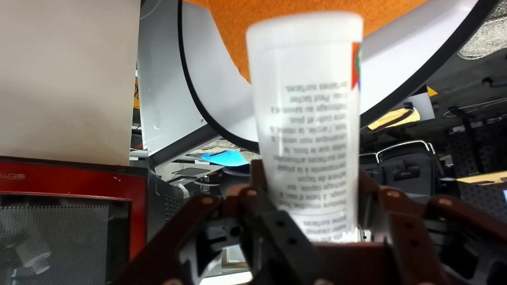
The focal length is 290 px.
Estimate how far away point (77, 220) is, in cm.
41.1
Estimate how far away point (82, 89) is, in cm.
66.5
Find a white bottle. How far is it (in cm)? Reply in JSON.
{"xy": [302, 44], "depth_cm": 11.2}
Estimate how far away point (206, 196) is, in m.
0.118
